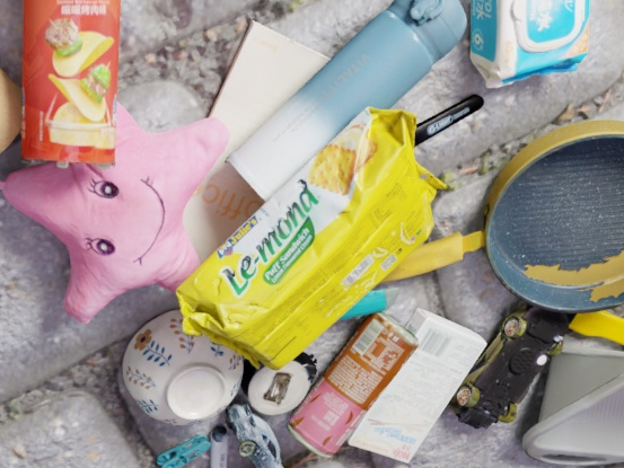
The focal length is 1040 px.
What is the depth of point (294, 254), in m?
0.839
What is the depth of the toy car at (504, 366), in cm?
107.9
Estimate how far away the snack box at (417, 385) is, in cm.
106.3
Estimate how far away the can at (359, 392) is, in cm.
100.8
